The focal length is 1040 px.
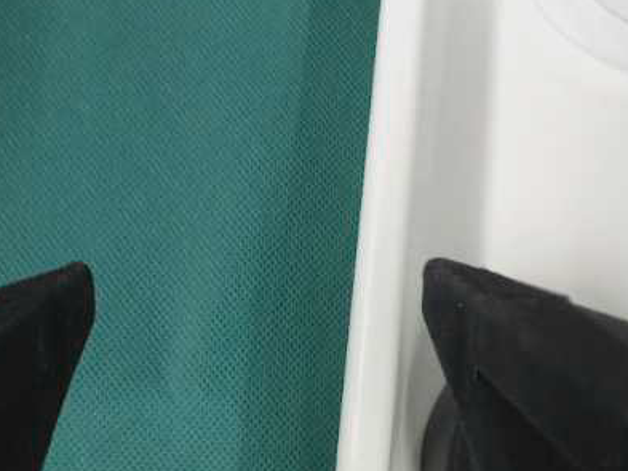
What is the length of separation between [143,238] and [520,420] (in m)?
0.14

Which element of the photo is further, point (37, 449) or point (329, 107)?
point (329, 107)

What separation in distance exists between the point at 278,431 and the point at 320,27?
0.10 m

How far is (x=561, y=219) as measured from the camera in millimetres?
272

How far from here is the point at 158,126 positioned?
0.26 meters

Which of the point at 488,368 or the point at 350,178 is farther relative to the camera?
the point at 350,178

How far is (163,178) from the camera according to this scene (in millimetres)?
253

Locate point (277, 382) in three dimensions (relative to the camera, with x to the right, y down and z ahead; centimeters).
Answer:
(-0.9, 3.5, 24.7)

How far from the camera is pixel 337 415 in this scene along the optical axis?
0.813 feet

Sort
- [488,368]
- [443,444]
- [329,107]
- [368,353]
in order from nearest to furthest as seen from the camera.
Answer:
[488,368] < [368,353] < [443,444] < [329,107]

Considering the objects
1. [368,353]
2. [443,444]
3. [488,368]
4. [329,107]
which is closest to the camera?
[488,368]

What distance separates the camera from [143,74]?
0.26m

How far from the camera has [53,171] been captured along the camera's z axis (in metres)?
0.25

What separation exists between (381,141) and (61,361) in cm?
10.0

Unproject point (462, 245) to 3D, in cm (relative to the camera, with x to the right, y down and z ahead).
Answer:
(3.7, 0.2, 26.4)

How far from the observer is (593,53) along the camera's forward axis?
283 mm

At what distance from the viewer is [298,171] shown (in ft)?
0.85

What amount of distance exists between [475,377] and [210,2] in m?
0.16

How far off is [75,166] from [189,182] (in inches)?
1.09

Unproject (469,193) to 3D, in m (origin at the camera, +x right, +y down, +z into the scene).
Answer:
(0.040, -0.011, 0.268)

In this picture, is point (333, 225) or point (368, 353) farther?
point (333, 225)

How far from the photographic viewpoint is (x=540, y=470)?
126mm
